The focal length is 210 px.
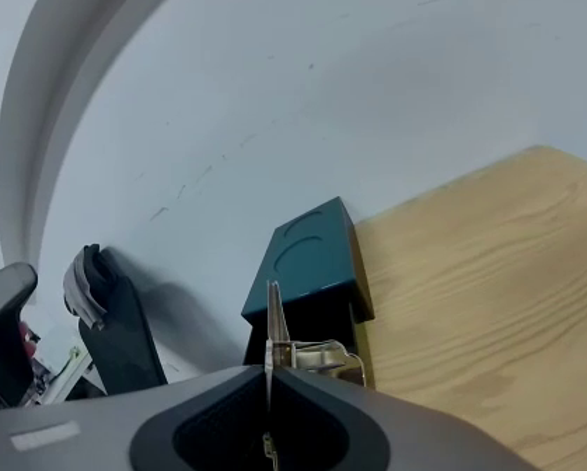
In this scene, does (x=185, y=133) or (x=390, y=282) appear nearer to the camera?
(x=390, y=282)

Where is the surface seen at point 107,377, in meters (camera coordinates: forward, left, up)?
(0.506, 0.699, -0.514)

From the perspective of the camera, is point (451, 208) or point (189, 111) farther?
point (189, 111)

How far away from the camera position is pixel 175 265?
559mm

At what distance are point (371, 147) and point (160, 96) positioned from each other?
16.59 inches

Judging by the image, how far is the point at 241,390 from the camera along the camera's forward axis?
2.90 inches

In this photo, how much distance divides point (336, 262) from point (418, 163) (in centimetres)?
27.2

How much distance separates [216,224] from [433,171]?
0.47 metres

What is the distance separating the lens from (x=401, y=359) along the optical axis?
17.1cm

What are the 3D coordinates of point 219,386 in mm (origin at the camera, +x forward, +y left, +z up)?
(70, 30, -61)

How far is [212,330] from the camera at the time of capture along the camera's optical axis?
687mm

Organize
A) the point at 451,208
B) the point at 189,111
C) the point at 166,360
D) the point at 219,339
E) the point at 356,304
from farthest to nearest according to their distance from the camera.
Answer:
1. the point at 166,360
2. the point at 219,339
3. the point at 189,111
4. the point at 451,208
5. the point at 356,304

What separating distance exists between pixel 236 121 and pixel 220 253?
1.005ft

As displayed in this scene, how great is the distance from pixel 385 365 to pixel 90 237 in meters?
0.90

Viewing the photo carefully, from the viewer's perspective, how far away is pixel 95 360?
53.0 centimetres

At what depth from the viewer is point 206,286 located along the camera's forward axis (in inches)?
22.86

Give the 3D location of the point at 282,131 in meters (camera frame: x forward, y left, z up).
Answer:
(0.373, 0.018, 0.190)

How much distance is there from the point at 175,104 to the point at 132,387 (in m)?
0.80

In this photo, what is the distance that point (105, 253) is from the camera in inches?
22.96

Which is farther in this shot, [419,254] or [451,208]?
[451,208]

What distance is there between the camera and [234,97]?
1.152 ft

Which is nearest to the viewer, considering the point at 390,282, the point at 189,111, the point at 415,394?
the point at 415,394

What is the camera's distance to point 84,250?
533 millimetres
